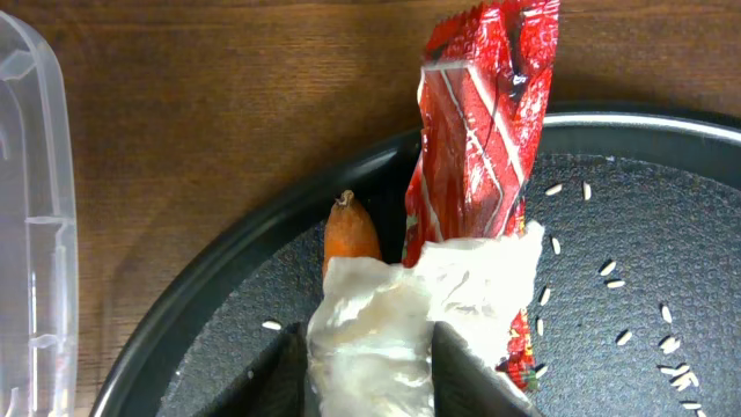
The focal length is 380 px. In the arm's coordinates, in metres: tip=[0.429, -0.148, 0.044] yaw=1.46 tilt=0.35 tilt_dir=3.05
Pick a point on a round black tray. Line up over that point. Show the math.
Round black tray: at (686, 140)
Where the gripper would land: (367, 342)
Error right in the image ≈ 0.107 m
Error up in the image ≈ 0.055 m
Image right, in the arm's axes = (cos(yaw), sin(yaw)) = (cos(1.46), sin(1.46)) = (0.111, 0.994)
Image up, in the arm's axes = (-sin(yaw), cos(yaw)) = (-0.994, 0.111)
Move = error right · image right + error up · image up = 0.107 · (0.111, 0.994) + 0.055 · (-0.994, 0.111) = (-0.043, 0.112) m
Target = tip + move = (0.429, -0.148) + (-0.043, 0.112) = (0.386, -0.036) m
Length of the move = √((-0.043)² + 0.112²) = 0.120 m
Lined up before the move (within 0.02 m)? 0.120 ≥ 0.02, so no
